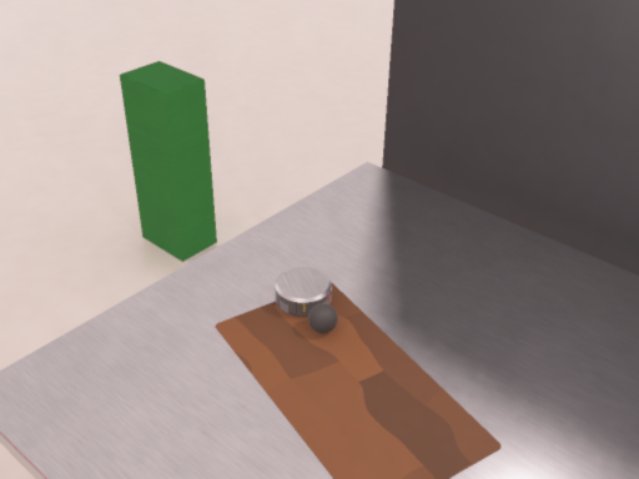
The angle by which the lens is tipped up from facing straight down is 55°.
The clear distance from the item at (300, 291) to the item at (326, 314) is 0.008 meters.
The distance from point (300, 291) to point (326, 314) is 0.068 meters.
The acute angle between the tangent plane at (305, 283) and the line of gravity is 90°.
